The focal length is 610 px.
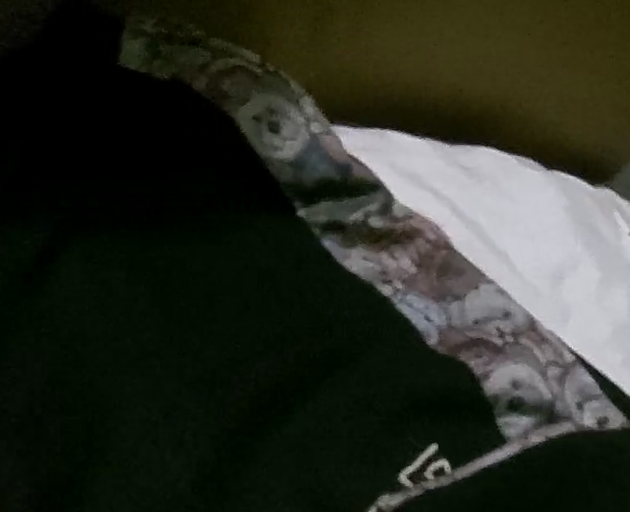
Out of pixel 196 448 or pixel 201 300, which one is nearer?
pixel 196 448

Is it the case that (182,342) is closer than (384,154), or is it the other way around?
(182,342)

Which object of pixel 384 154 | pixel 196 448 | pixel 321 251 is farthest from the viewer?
pixel 384 154

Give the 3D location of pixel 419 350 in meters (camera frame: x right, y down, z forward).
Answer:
(0.043, 0.038, 0.244)

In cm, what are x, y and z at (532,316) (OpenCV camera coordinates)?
(9.9, 2.6, 26.5)

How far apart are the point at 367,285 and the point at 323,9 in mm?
165

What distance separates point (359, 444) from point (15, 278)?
0.482 ft

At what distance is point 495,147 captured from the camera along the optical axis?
388 mm

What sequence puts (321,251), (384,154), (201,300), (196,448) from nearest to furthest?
(196,448)
(201,300)
(321,251)
(384,154)

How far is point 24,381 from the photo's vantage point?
0.620 feet

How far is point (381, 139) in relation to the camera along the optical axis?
34.3cm

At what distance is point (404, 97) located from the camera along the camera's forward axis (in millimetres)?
362

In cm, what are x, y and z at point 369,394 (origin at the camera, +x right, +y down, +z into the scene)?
(2.1, 5.2, 22.6)

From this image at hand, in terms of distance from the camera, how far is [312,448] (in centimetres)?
20.6

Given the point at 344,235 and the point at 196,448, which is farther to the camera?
the point at 344,235

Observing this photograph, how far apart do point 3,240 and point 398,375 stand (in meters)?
0.169

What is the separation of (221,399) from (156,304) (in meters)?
0.045

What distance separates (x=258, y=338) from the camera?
230 millimetres

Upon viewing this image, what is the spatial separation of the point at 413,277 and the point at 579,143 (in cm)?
19.3

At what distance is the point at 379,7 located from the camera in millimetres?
319

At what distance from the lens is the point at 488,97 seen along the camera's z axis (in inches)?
14.12

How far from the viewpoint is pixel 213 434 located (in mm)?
200

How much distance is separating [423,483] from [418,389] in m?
0.041
